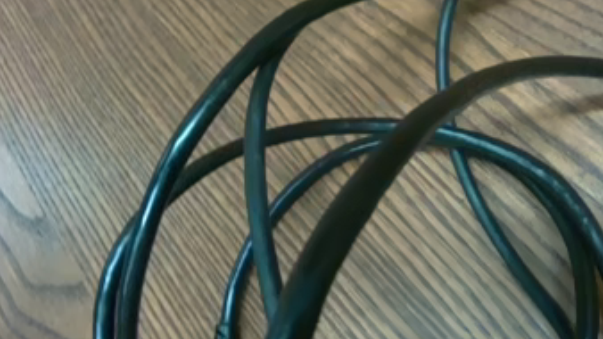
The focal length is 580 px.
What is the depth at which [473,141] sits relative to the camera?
0.527ft

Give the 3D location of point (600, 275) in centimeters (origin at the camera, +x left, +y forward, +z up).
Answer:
(-7.7, 14.2, -2.7)

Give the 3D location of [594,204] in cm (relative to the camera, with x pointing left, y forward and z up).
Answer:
(-7.9, 14.9, -0.9)

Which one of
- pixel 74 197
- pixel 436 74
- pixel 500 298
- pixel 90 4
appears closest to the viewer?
pixel 500 298

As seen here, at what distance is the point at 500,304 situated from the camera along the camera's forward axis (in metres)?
0.153

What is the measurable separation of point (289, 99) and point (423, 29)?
0.051 meters

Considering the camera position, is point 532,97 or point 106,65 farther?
point 106,65

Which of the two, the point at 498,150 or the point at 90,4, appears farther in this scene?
the point at 90,4

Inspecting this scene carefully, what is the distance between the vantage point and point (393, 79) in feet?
0.616

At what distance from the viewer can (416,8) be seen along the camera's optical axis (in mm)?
191

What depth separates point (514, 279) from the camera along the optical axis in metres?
0.153

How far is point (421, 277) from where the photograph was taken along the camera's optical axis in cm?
16.5

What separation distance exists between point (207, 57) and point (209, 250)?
0.248 feet

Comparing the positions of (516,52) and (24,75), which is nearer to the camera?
(516,52)

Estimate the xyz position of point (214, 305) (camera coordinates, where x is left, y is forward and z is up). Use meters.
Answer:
(0.029, 0.196, -0.046)

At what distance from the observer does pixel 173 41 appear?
0.239 metres

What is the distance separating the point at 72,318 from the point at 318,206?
0.109 metres

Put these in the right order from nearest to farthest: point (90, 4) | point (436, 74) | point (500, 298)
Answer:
point (500, 298)
point (436, 74)
point (90, 4)

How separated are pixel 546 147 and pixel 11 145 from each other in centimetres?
22.7

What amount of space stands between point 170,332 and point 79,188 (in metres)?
0.077

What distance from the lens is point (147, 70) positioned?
24.2 cm

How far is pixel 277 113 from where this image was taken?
20.6cm

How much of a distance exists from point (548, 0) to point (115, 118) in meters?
0.169
